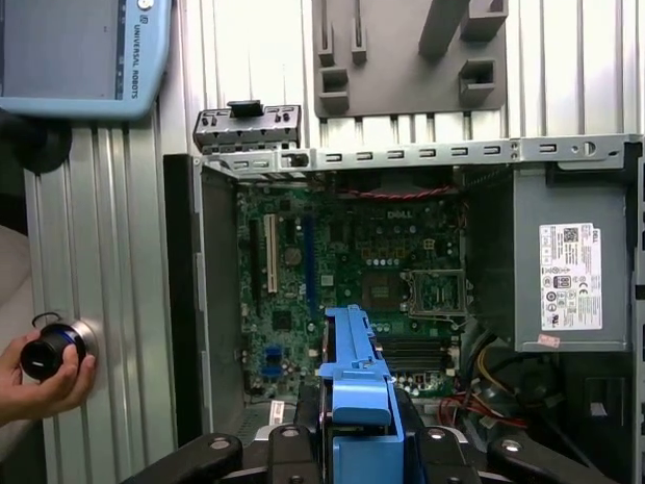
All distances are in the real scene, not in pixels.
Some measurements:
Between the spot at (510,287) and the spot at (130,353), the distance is 43.7 centimetres.
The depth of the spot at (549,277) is 29.6 centimetres.
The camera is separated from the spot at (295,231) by 45.3 centimetres.
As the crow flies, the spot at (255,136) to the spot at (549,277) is 25.3 centimetres.
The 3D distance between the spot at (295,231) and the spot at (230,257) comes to 7.6 centimetres.
